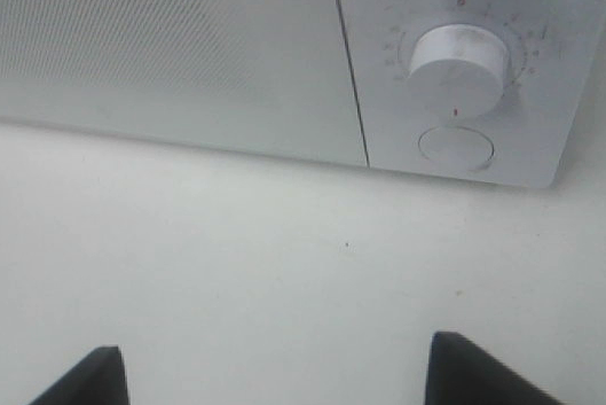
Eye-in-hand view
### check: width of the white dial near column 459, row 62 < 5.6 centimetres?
yes

